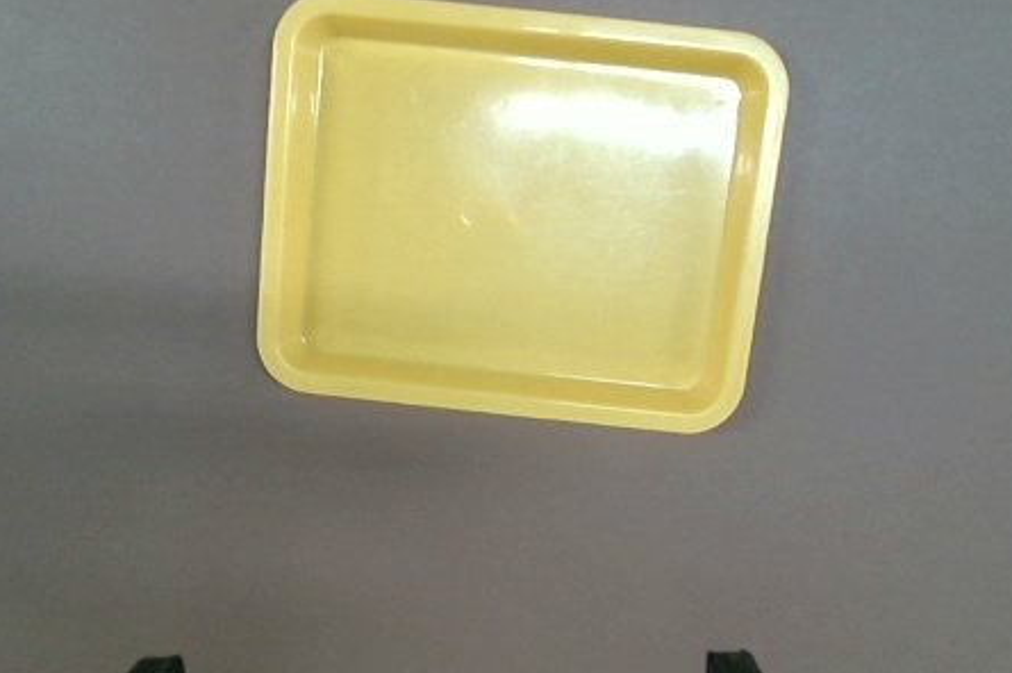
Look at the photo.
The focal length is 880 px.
Prompt: 20 cm wide hole, the yellow tray pass or not
Return a boolean.
Response: false

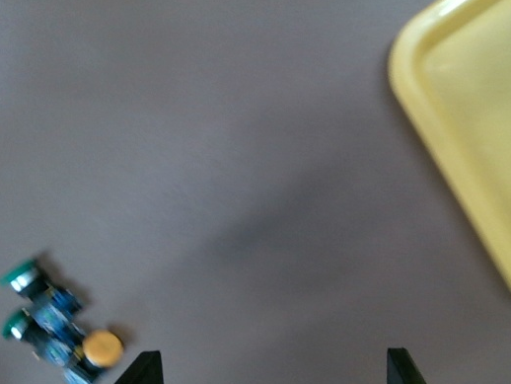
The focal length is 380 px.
Prompt: 1.9 cm wide hole, the yellow button pass or not
Return a boolean.
Response: false

